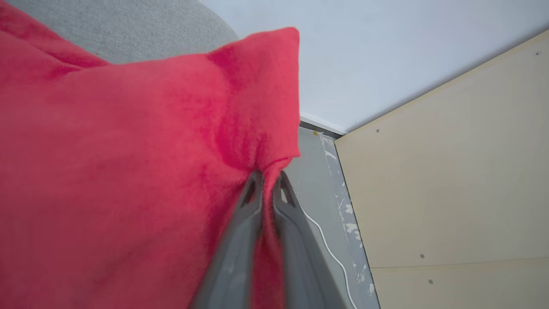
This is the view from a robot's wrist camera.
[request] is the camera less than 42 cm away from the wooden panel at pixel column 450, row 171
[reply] no
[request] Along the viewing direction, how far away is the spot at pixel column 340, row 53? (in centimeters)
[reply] ~58.4 cm
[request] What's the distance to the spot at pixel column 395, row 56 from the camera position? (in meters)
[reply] ~0.607 m
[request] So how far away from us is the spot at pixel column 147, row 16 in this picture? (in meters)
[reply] ~0.214 m
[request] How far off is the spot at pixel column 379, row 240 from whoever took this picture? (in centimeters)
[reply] ~82.3 cm
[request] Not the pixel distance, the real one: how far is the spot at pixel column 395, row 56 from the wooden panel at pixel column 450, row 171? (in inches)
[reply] ~15.7 in
